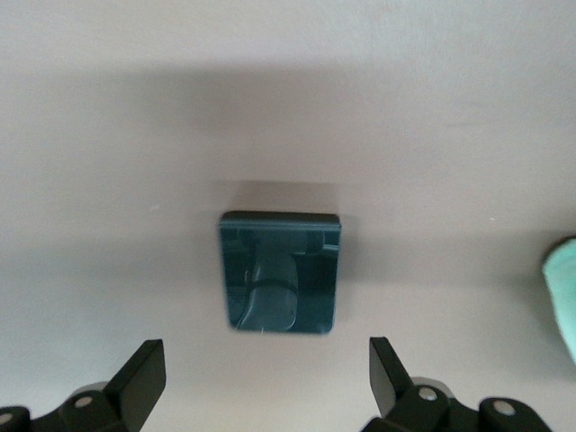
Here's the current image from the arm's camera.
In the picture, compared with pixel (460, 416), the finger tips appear higher.
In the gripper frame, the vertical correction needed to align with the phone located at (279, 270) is 2.0 centimetres up.
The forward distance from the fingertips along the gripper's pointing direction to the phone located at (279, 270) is 5.8 centimetres.
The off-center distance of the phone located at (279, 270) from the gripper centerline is 0.5 centimetres to the right.
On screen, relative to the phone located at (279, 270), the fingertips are lower.
